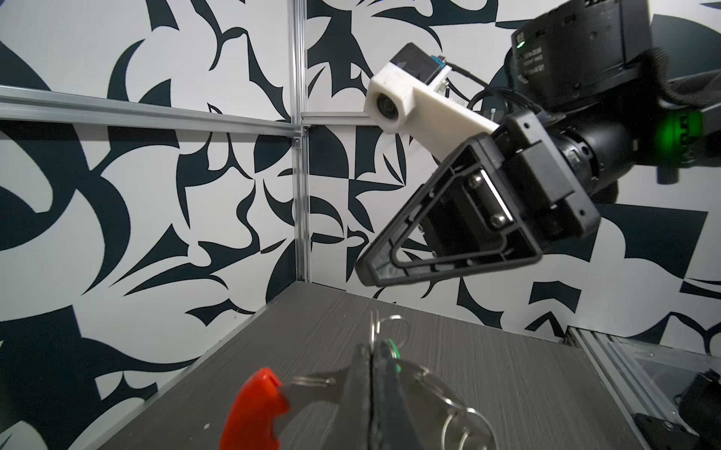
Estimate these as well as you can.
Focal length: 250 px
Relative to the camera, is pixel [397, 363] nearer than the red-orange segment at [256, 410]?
yes
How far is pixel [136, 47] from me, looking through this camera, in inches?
14.1
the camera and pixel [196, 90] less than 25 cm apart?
no
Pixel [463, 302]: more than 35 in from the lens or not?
no
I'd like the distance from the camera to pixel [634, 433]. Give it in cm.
37.9
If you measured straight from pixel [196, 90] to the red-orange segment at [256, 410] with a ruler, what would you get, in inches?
20.1
